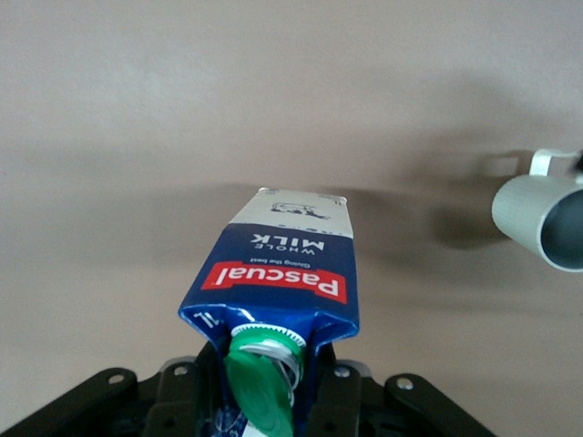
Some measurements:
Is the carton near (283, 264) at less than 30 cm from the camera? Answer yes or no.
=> Yes
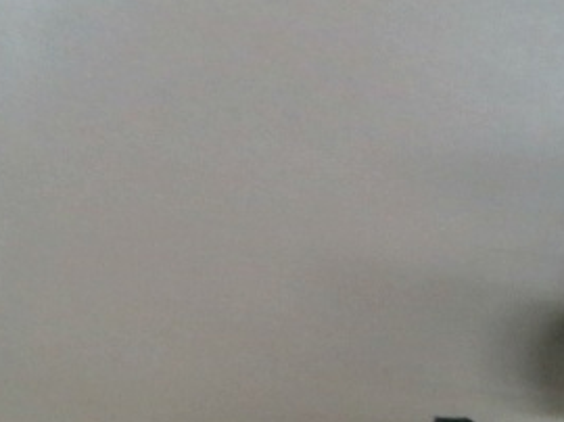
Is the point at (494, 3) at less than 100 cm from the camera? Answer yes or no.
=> Yes
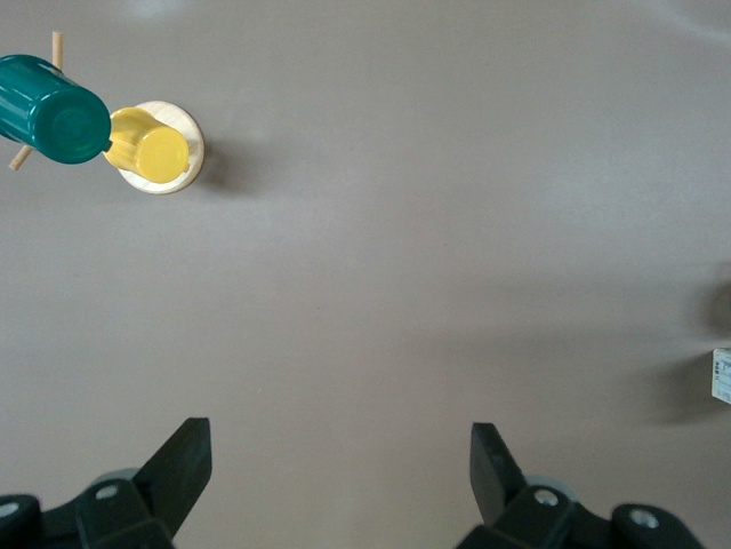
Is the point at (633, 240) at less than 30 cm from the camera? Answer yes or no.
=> No
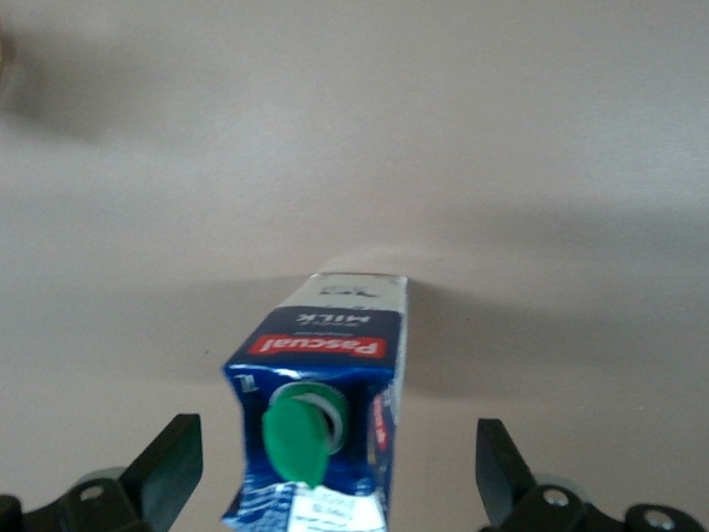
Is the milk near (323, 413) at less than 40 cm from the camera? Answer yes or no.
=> Yes
